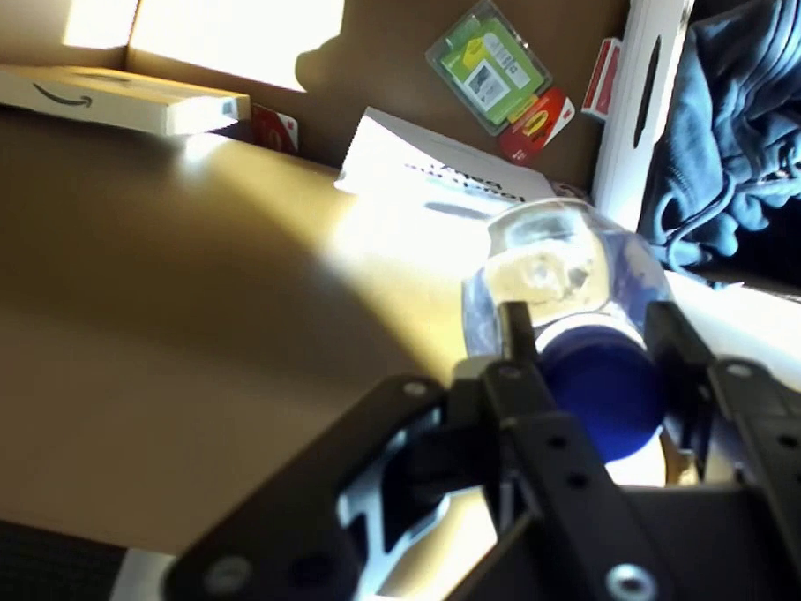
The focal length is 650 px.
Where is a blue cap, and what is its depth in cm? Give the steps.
Position in the image: (595, 365)
Opposite edges: (563, 333), (650, 438)
Size in the image = sqrt((650 - 563)**2 + (438 - 333)**2) = 136 px
Real size ~ 3.2 cm
Distance from the camera = focal length * real size / size in the image = 650 * 3.2 / 136 = 15.3 cm
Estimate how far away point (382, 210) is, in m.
0.568
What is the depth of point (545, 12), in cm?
75.4
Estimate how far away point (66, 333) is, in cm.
37.5
